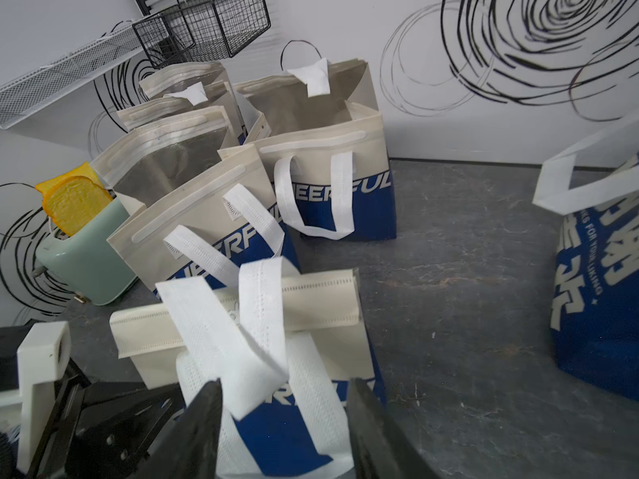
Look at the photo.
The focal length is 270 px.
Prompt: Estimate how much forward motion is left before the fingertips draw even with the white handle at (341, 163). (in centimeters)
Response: 26.1 centimeters.

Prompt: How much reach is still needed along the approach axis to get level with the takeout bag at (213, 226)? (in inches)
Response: 9.9 inches.

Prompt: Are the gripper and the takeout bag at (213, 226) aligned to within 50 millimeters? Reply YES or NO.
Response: NO.

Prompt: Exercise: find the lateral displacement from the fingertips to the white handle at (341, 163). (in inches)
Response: 2.6 inches to the right.

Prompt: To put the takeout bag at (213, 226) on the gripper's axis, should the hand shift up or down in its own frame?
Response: Down.

